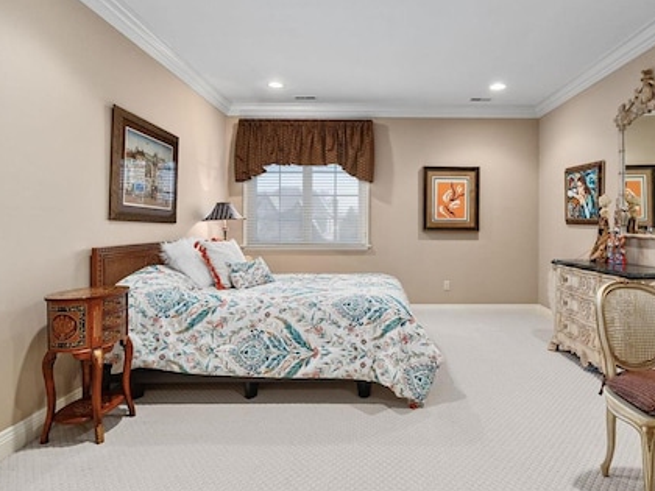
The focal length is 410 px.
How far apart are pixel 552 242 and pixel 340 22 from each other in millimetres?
3608

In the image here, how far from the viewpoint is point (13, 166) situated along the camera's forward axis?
240cm

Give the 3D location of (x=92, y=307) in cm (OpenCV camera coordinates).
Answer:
(-123, 33, 241)

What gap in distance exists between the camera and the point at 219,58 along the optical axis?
4023mm

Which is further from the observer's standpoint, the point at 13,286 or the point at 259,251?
the point at 259,251

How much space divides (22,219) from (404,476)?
2420 millimetres

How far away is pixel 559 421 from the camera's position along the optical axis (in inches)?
95.2

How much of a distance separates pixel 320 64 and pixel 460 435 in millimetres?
3432

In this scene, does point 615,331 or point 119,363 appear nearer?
point 615,331

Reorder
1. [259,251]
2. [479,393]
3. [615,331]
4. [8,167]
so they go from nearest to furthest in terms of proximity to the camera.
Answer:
1. [615,331]
2. [8,167]
3. [479,393]
4. [259,251]

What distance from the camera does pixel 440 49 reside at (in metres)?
3.50

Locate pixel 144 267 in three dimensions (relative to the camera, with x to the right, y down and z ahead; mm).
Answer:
(-1440, 166, 3552)

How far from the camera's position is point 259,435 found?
2.47 metres

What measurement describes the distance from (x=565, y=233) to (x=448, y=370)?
8.02 feet

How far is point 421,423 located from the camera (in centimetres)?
250

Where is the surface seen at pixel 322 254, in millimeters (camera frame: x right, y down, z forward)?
(-31, 114, 5530)

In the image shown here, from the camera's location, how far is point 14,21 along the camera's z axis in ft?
7.80

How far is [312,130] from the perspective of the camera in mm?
5427

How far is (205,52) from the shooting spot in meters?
3.90

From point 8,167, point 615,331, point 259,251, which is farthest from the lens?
point 259,251

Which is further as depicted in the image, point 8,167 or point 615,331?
point 8,167

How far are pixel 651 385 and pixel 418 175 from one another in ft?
13.5

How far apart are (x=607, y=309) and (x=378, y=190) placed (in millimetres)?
3841
